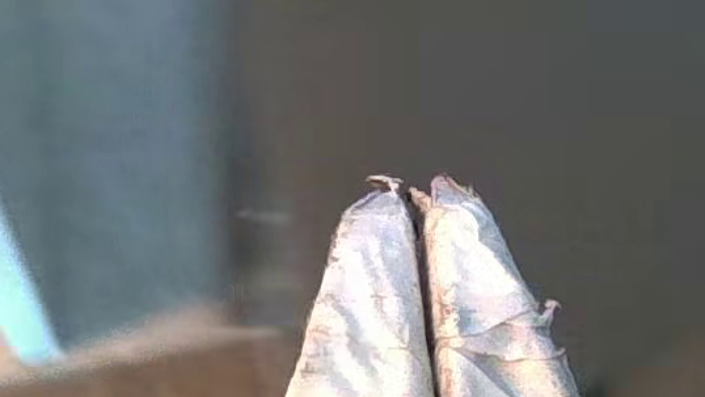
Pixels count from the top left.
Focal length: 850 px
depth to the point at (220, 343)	87.1 cm
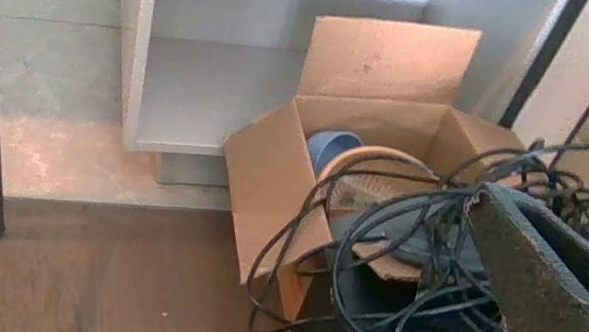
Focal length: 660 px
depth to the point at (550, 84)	105.7 cm
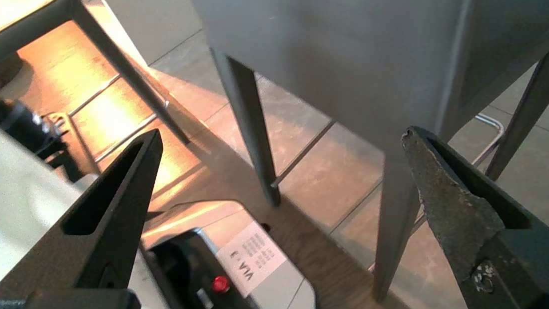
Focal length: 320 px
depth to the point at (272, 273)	57.6 cm
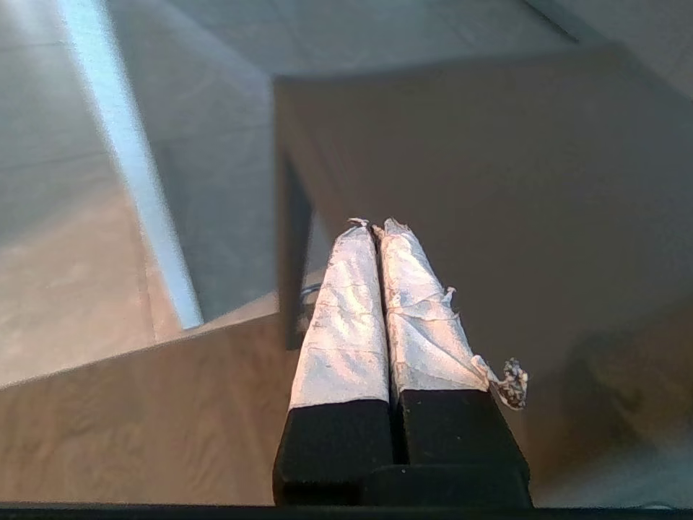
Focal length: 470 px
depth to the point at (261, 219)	115.5 cm
